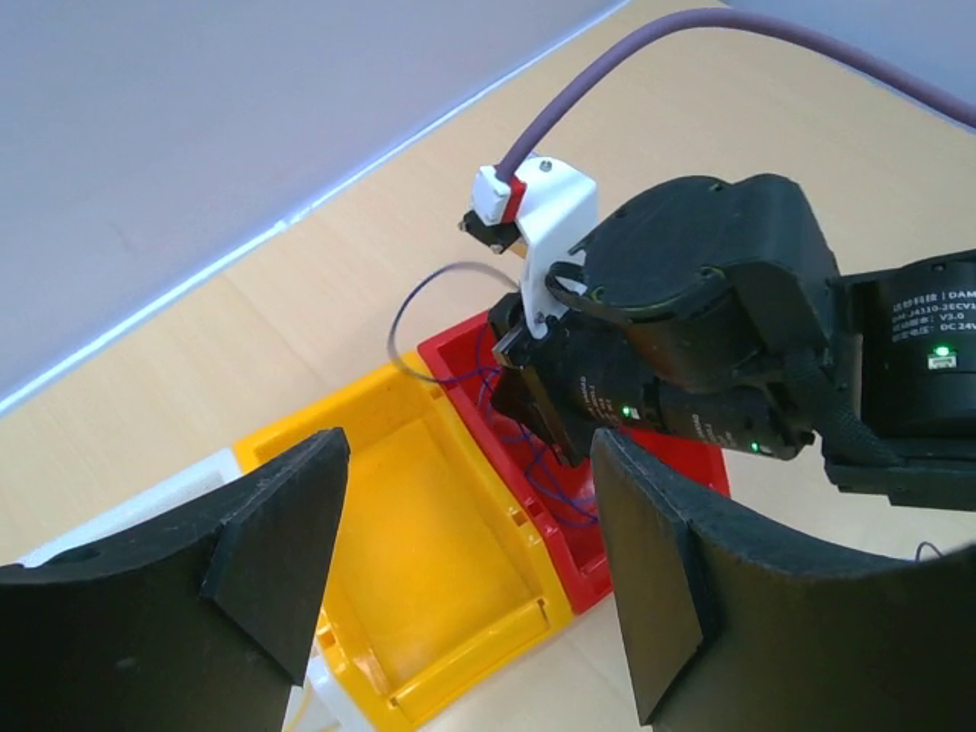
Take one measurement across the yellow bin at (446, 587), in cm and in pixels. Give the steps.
Physical size ≈ 17.8 cm
Edges: (327, 399), (477, 680)
Size in pixels = √((477 - 327)² + (680 - 399)²) = 319 px
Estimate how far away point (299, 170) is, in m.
0.50
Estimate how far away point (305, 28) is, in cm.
41.8
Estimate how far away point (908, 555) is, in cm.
38.1
